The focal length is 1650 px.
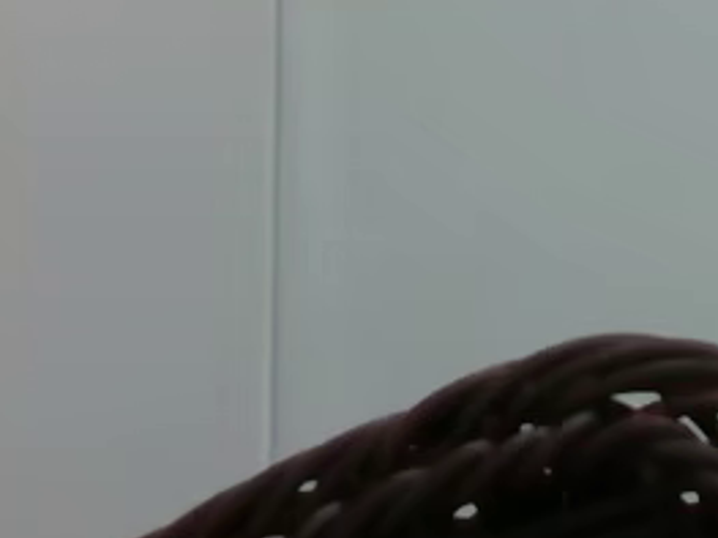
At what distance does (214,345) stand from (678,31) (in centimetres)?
24.0

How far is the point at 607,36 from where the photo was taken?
0.606 meters

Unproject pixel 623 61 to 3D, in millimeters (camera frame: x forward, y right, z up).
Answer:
(598, 96, 76)

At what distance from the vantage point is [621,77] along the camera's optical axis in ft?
1.957

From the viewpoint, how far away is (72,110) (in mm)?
817

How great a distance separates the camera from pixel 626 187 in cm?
58.1

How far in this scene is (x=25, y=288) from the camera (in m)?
0.802

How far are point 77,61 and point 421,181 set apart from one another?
24.7cm

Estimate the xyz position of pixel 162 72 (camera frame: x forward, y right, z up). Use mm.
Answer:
(780, -89, 91)

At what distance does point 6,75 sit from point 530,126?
0.345 meters

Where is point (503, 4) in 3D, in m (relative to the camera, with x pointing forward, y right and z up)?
(0.647, 0.056, 0.104)

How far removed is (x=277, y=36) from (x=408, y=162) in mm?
110

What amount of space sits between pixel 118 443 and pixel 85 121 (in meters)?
0.169

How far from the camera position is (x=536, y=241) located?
1.976ft

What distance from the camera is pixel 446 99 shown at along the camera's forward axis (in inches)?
25.73

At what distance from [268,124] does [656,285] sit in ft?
0.735

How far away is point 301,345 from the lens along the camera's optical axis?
66.8 cm

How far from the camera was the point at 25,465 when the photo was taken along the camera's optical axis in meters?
0.763
